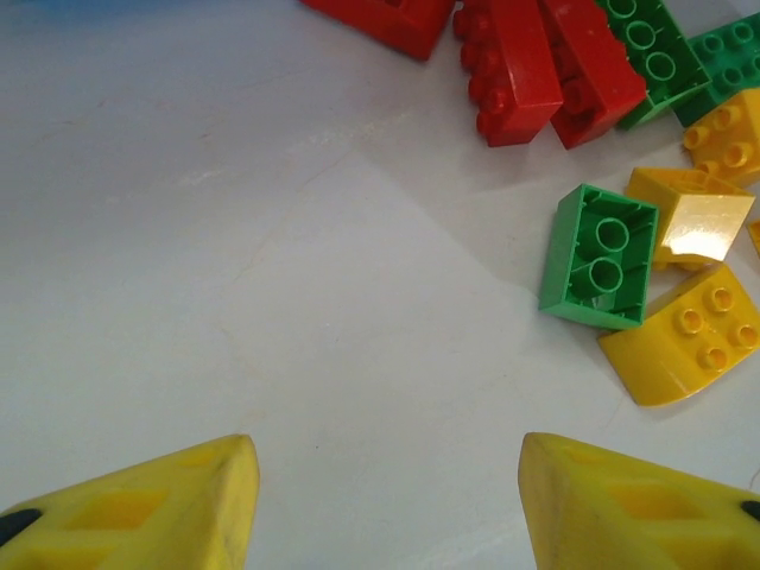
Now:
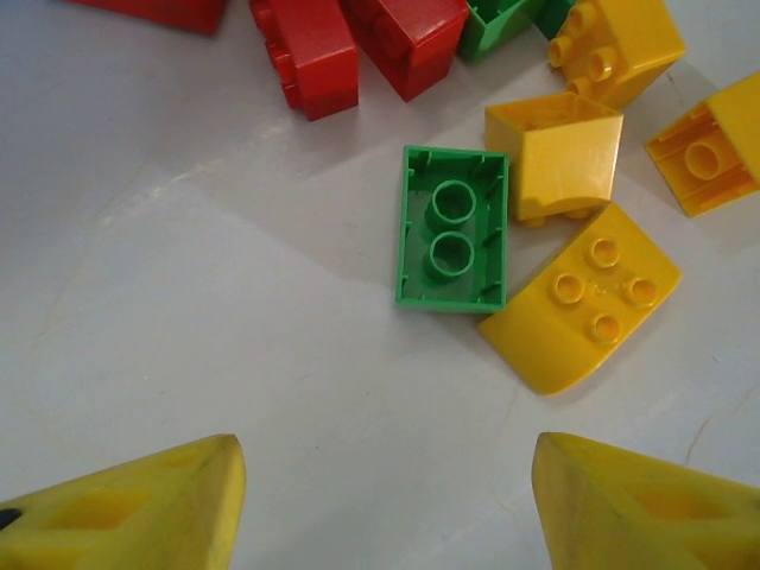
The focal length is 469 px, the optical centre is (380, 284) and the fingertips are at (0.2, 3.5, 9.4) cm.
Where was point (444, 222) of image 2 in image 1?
[602, 249]
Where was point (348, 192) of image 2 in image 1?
[512, 210]
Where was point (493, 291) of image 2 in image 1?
[632, 311]
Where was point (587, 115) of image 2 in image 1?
[722, 191]
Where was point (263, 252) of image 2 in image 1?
[436, 243]
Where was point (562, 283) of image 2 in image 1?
[686, 316]
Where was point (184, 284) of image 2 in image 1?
[369, 254]
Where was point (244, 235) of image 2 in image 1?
[423, 226]
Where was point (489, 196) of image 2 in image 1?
[632, 237]
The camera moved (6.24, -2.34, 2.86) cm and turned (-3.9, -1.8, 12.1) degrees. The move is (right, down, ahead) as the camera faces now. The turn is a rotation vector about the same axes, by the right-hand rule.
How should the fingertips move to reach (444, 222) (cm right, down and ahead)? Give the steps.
In image 1: (602, 249)
Lens distortion: small
With the camera's turn undone = (602, 249) rotated by (3.9, 1.8, -12.1) degrees = (607, 167)
Parallax in x = 607 - 444 = 163 px
Pixels from centre = 607 - 380 = 227 px
Depth = (focal length · move right - pixels from centre · move ahead) / parallax = (469 · 6.24 - 227 · 2.86) / 163 = (2926.56 - 649.22) / 163 = 2277.34 / 163 = 14.0 cm
Right of the camera = (x - centre x) · depth / focal length = (444 - 380) · 14.0 / 469 = 1.9 cm
Down from the camera = (y - centre y) · depth / focal length = (222 - 284) · 14.0 / 469 = -1.9 cm
Offset = (right, down, depth) - fingertips = (1.9, -1.9, 14.0) - (0.2, 3.5, 9.4) = (1.7, -5.4, 4.6) cm
Between the fingers? no
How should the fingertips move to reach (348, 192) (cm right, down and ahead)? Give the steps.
In image 1: (512, 210)
Lens distortion: small
With the camera's turn undone = (512, 210) rotated by (3.9, 1.8, -12.1) degrees = (508, 148)
Parallax in x = 508 - 348 = 160 px
Pixels from centre = 508 - 380 = 128 px
Depth = (focal length · move right - pixels from centre · move ahead) / parallax = (469 · 6.24 - 128 · 2.86) / 160 = (2926.56 - 366.08) / 160 = 2560.48 / 160 = 16.0 cm
Right of the camera = (x - centre x) · depth / focal length = (348 - 380) · 16.0 / 469 = -1.1 cm
Down from the camera = (y - centre y) · depth / focal length = (192 - 284) · 16.0 / 469 = -3.1 cm
Offset = (right, down, depth) - fingertips = (-1.1, -3.1, 16.0) - (0.2, 3.5, 9.4) = (-1.3, -6.6, 6.6) cm
Between the fingers? no
